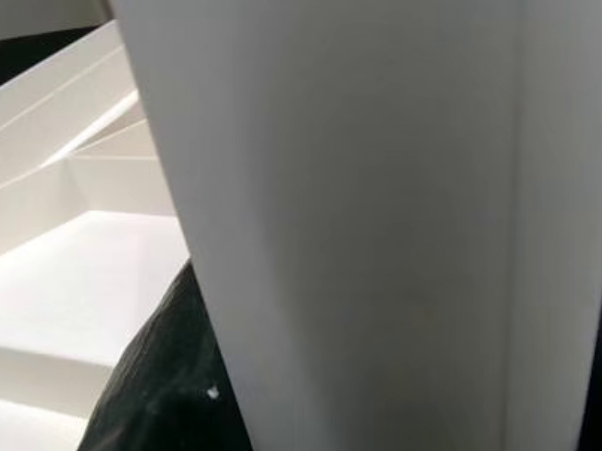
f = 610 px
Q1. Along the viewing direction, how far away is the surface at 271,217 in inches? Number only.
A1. 2

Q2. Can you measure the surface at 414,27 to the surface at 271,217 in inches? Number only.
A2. 1

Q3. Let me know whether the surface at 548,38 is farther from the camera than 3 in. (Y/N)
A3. N

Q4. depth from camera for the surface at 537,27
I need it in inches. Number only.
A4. 2

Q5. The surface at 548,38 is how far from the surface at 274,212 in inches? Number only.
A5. 1

